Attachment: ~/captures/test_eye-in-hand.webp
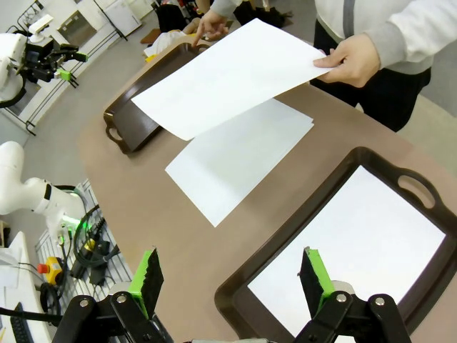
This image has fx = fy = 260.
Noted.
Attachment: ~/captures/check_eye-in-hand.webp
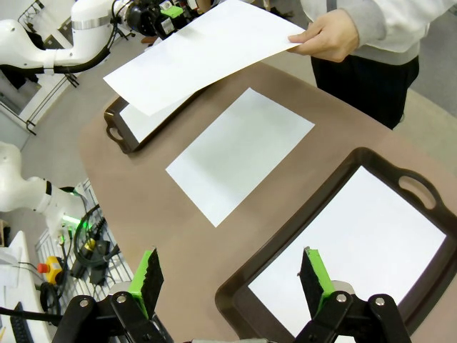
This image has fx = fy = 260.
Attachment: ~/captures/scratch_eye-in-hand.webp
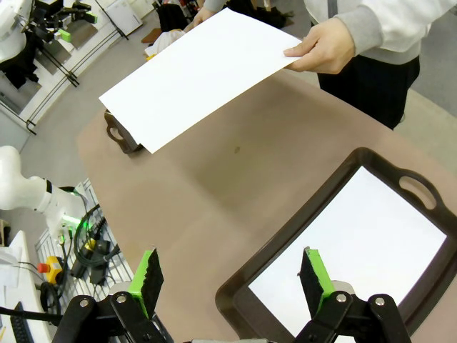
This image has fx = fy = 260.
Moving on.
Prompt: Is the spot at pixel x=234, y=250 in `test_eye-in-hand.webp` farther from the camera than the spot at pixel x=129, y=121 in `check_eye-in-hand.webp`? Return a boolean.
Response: false

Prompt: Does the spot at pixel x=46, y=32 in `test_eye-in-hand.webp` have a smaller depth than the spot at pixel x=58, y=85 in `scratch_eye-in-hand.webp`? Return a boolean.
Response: true

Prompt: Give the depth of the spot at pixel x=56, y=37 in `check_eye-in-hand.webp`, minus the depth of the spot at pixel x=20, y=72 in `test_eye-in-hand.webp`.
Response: 235.1 cm

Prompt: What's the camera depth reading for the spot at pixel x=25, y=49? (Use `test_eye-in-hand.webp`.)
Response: 43.2 cm

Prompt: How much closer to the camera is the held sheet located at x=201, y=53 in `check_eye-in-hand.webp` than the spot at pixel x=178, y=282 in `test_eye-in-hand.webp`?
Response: 10.6 cm

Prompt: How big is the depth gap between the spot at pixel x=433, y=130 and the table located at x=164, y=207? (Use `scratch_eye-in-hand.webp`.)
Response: 57.3 cm

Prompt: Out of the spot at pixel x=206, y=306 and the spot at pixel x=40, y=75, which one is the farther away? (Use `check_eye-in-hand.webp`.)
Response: the spot at pixel x=40, y=75

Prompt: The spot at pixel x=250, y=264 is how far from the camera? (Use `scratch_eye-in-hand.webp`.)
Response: 42.3 cm

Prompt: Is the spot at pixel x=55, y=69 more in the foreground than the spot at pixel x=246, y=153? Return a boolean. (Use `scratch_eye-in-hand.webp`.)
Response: false

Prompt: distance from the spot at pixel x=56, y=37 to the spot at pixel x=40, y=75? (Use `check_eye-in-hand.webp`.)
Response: 63.0 cm

